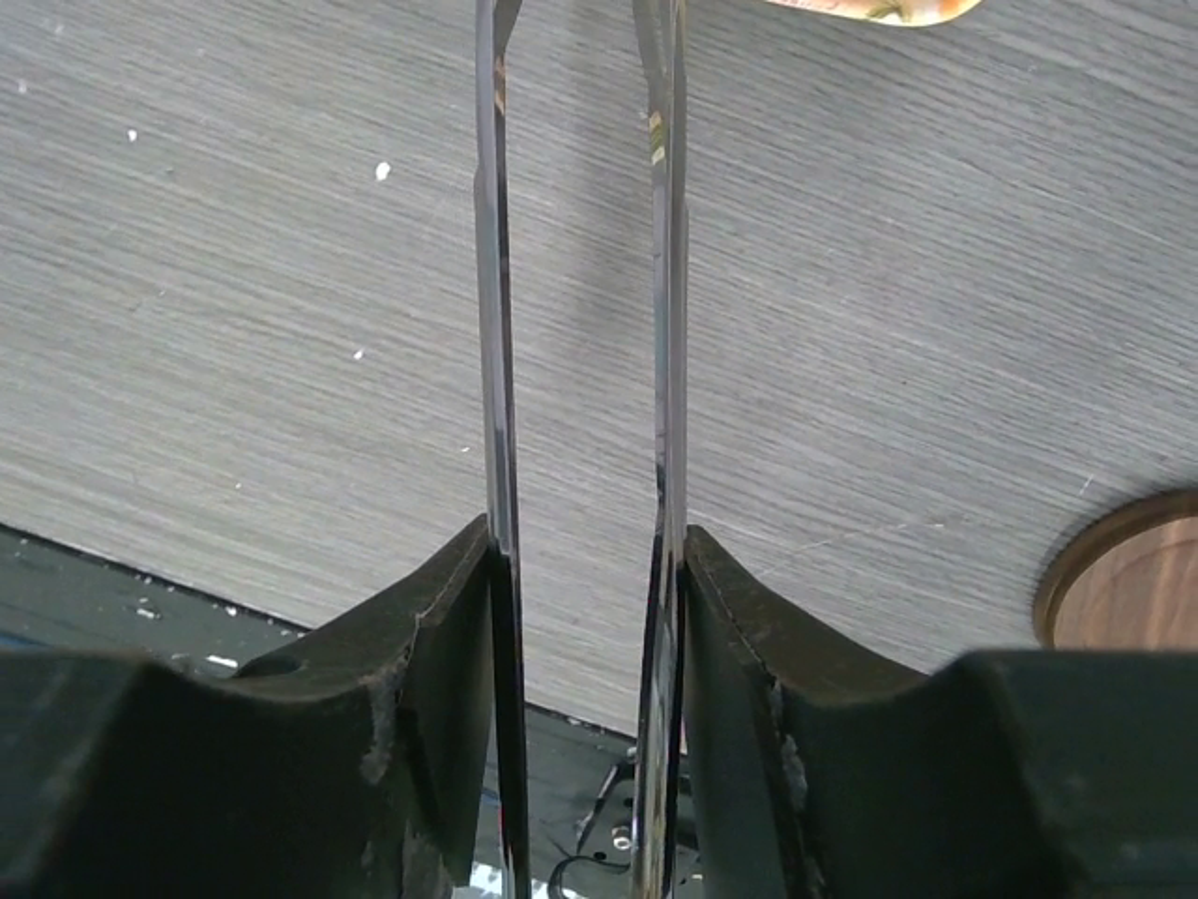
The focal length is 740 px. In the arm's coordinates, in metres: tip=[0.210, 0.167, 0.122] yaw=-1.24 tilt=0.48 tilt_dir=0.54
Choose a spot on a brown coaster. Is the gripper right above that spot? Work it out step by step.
Brown coaster: pixel (1120, 589)
Going straight down, the gripper lands at: (628, 376)
Gap right in the image ≈ 0.173 m
Gap up in the image ≈ -0.067 m
Image right, in the arm's axes = (cos(yaw), sin(yaw)) = (cos(-1.24), sin(-1.24)) = (0.325, -0.946)
Image up, in the arm's axes = (-sin(yaw), cos(yaw)) = (0.946, 0.325)
Move = gap right · image right + gap up · image up = 0.173 · (0.325, -0.946) + (-0.067) · (0.946, 0.325) = (-0.007, -0.185) m
Goal = tip + move = (0.210, 0.167) + (-0.007, -0.185) = (0.203, -0.018) m
Length of the move = √((-0.007)² + (-0.185)²) = 0.185 m
Lined up (within 0.02 m)? 0.185 ≥ 0.02, so no
